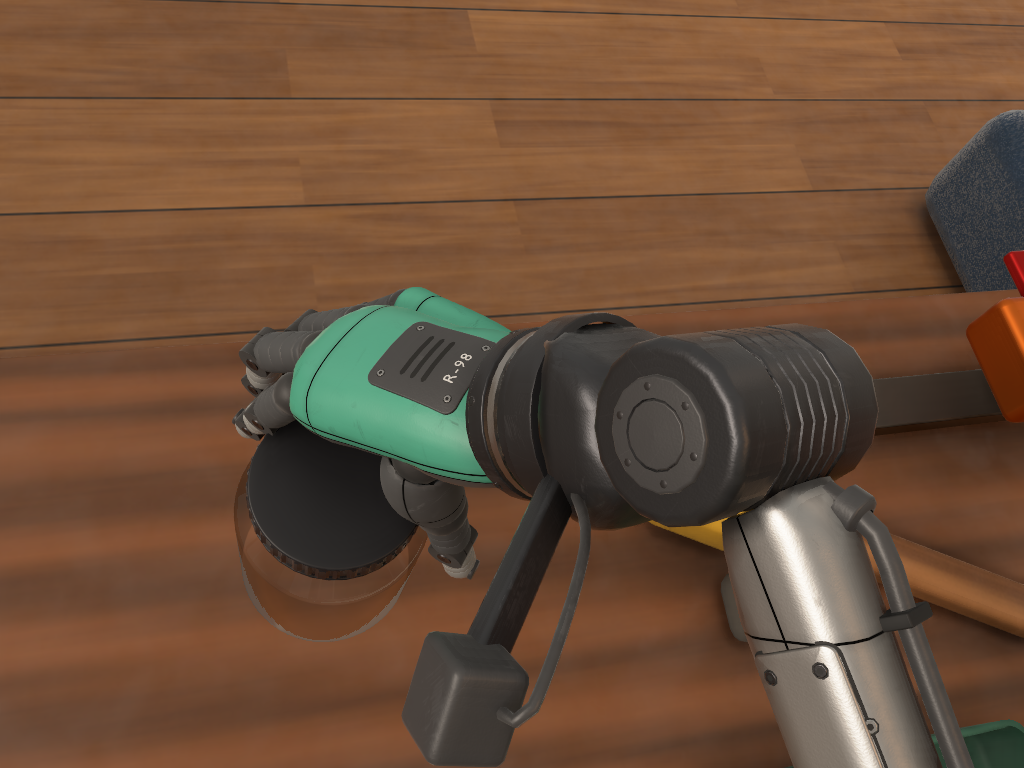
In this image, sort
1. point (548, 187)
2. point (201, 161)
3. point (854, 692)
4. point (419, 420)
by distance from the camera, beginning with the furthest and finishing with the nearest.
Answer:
point (548, 187) > point (201, 161) > point (419, 420) > point (854, 692)

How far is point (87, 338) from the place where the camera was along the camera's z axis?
4.452 feet

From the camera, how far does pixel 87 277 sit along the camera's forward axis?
1.40m

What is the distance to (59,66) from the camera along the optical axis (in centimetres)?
156.8

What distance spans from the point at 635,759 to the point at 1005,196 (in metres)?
1.50

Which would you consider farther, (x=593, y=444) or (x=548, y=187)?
(x=548, y=187)

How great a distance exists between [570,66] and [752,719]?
5.112 ft

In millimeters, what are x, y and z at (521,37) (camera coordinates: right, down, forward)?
(19, -703, 1839)

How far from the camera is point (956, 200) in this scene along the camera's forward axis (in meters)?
1.74

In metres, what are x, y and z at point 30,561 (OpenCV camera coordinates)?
(-0.250, 0.092, 0.471)

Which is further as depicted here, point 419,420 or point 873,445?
point 873,445

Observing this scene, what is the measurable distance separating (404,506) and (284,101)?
1.46 m

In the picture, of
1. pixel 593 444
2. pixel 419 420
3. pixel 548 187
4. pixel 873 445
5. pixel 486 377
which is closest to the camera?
pixel 593 444

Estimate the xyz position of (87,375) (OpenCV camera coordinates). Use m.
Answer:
(-0.245, -0.005, 0.523)

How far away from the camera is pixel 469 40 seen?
1804 mm

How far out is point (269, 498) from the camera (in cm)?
38.0

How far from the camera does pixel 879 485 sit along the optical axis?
60.3 cm

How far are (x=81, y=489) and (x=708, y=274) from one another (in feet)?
4.39

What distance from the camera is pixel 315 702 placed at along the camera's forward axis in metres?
0.47

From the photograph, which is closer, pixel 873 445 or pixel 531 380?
pixel 531 380

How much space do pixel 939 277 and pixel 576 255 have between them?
2.443ft

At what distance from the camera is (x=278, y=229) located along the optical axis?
1513 millimetres

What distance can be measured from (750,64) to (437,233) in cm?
85.6
